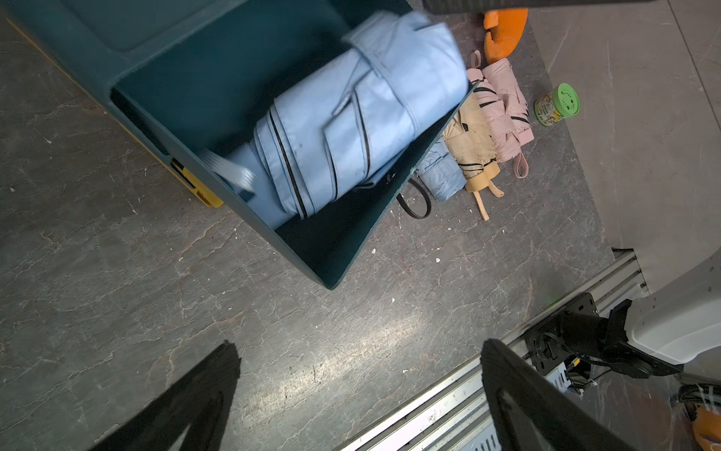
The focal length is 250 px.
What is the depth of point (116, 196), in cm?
27.5
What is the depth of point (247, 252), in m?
0.311
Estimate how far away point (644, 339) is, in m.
0.318
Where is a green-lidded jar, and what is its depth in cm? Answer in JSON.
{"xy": [559, 105], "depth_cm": 51.9}
